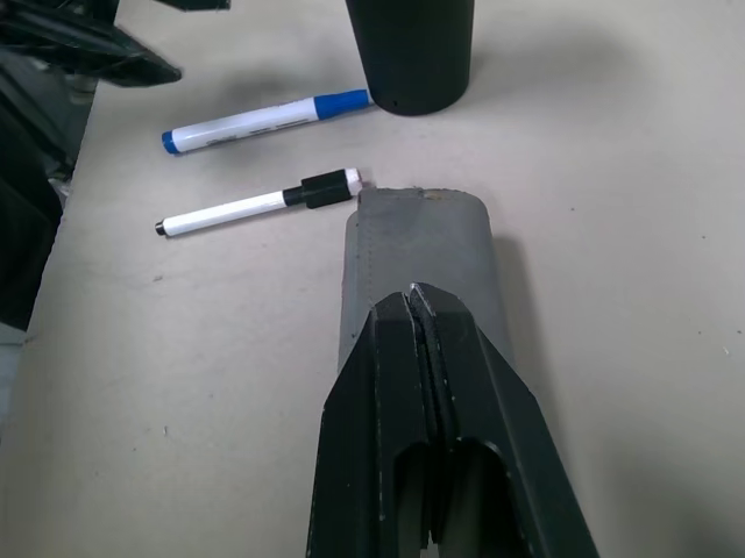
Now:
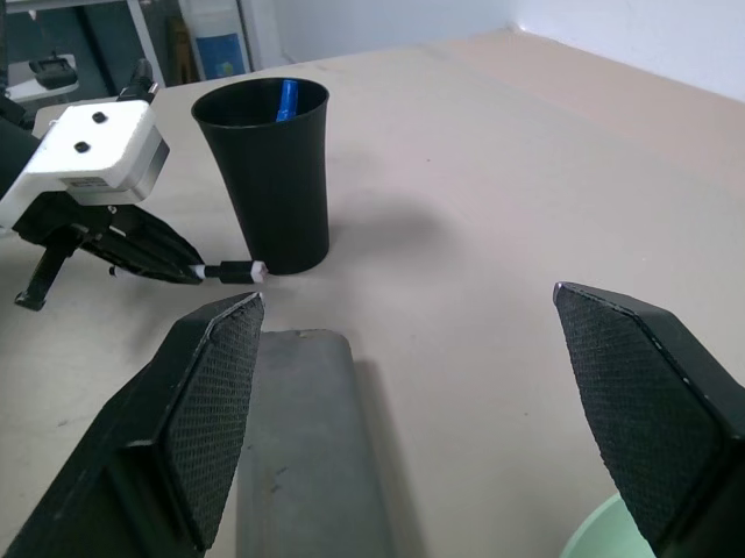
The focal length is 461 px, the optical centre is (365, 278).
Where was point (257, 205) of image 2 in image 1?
[375, 15]
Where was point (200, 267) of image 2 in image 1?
moved
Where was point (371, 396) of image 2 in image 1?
[512, 282]
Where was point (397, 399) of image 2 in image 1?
[547, 289]
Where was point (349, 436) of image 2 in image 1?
[486, 337]
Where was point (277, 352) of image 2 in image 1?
[393, 215]
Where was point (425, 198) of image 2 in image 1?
[606, 14]
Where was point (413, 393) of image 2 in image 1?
[571, 284]
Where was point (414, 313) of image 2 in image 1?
[580, 175]
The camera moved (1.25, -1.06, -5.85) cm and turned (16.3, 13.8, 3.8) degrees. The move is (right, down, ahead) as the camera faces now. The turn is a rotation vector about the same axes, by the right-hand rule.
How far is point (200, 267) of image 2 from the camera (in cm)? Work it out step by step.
Match in image 1: it moved, so can't triangulate
Depth ~ 30.6 cm
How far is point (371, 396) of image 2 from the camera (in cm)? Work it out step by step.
Match in image 1: (512, 282)
Lens distortion: small
Without the rotation = (512, 282) rotated by (-16.3, -13.8, -3.8) degrees = (403, 408)
Disparity in x = 403 - 371 = 32 px
Pixels from centre = 403 - 365 = 38 px
Depth = (focal length * move right - pixels from centre * move ahead) / disparity = (461 * 1.25 - 38 * (-5.85)) / 32 = (576.25 - (-222.3)) / 32 = 798.55 / 32 = 25.0 cm
